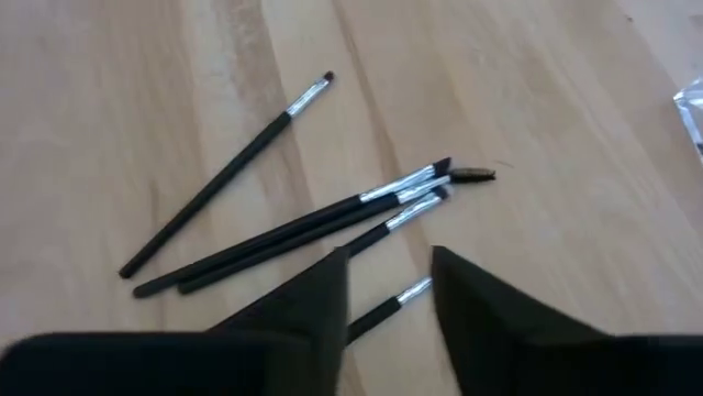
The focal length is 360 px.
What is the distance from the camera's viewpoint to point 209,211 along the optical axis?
0.526 ft

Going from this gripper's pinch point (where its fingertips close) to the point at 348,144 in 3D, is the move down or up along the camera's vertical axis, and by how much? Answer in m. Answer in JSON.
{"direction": "up", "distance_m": 0.047}

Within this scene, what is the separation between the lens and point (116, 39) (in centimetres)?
19.2

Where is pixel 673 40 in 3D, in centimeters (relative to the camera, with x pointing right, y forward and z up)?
(20.9, 23.1, 10.4)

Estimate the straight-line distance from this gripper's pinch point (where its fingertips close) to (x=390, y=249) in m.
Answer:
0.053

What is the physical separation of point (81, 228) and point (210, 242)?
0.182ft

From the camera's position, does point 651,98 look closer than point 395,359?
No

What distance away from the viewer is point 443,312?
3.62 inches

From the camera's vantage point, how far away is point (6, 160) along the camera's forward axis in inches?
6.34

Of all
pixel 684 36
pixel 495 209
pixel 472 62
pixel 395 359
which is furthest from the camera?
pixel 684 36

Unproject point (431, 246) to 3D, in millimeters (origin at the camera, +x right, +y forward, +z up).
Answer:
(36, 164, -21)

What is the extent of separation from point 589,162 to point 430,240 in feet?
0.335

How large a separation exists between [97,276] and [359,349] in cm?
11.2

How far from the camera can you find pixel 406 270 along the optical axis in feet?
0.520

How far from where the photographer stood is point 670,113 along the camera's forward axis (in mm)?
207

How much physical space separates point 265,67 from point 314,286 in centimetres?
15.4

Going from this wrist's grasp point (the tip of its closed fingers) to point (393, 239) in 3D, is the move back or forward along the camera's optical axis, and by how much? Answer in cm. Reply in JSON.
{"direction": "forward", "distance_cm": 5.4}

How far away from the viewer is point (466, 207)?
0.567ft

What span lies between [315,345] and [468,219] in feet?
0.417

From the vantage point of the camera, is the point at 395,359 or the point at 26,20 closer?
the point at 395,359

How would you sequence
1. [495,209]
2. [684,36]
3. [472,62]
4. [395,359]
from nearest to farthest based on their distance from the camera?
1. [395,359]
2. [495,209]
3. [472,62]
4. [684,36]

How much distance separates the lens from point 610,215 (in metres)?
0.179

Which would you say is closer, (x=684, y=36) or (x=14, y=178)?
(x=14, y=178)

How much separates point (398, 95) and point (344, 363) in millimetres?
136

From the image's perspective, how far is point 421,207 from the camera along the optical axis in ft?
0.554

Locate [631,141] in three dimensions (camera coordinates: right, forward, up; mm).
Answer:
(155, 197, 33)

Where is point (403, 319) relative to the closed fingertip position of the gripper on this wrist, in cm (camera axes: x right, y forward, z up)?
(1.1, 4.1, -3.2)
